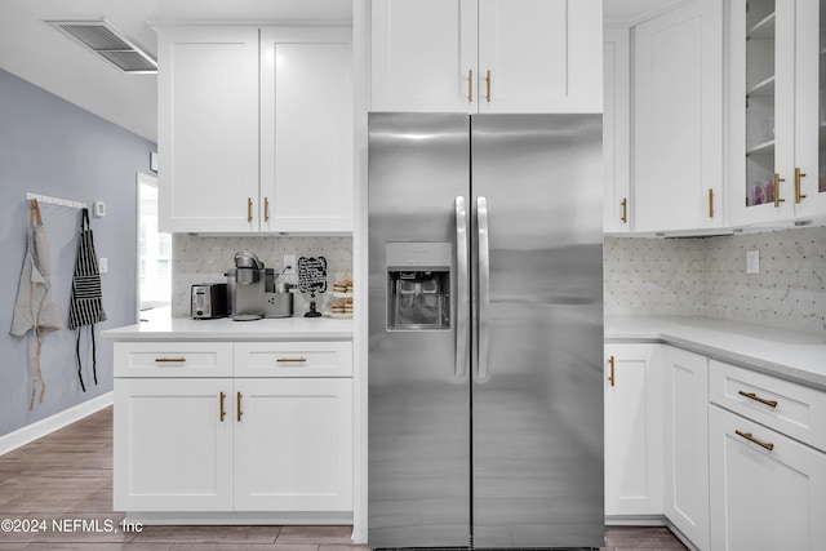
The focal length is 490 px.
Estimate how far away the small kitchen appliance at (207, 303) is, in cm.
265.8
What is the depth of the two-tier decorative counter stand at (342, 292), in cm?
269.5
